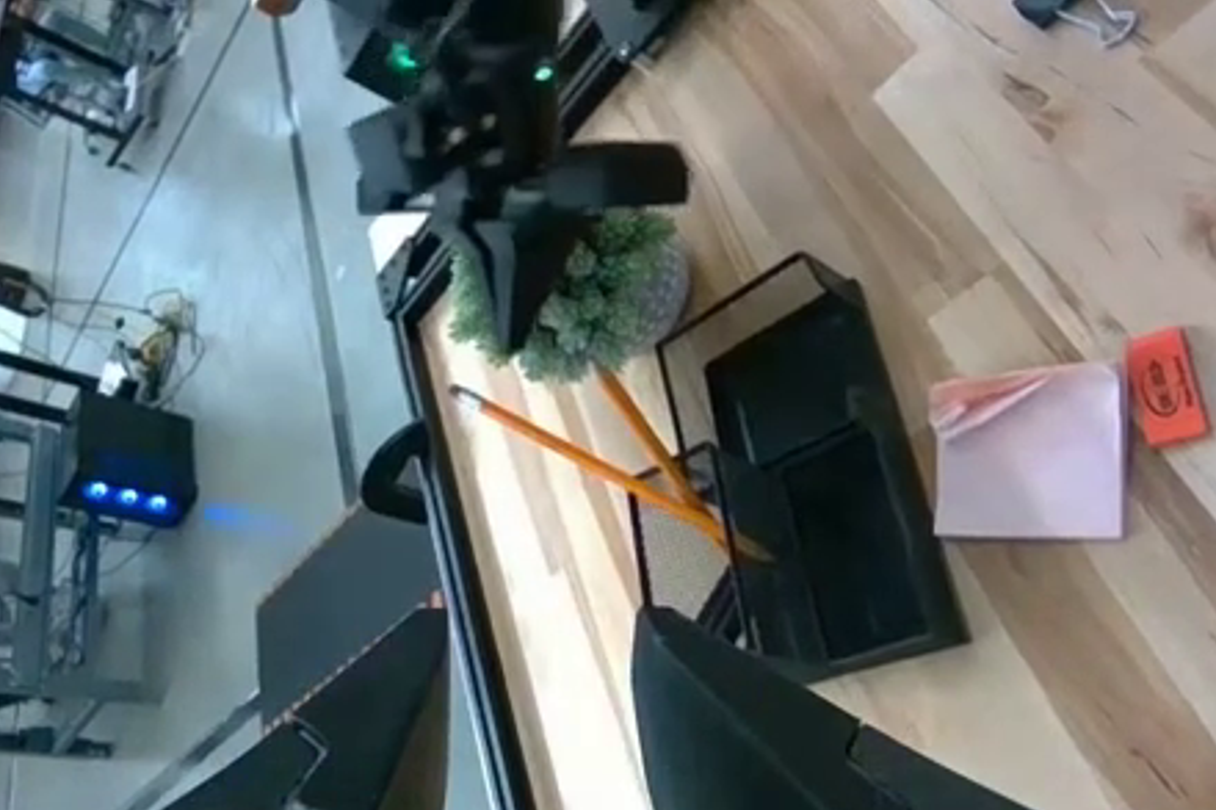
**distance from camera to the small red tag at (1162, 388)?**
366mm

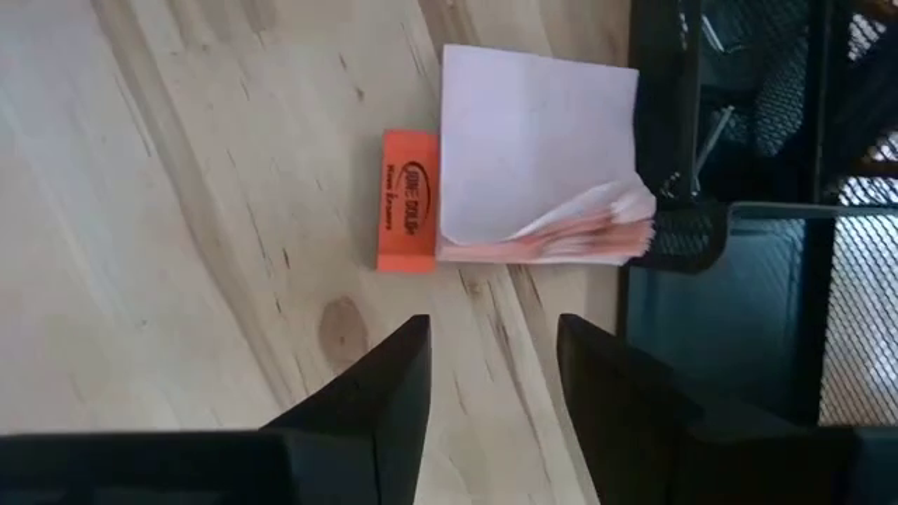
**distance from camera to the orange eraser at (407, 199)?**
153mm

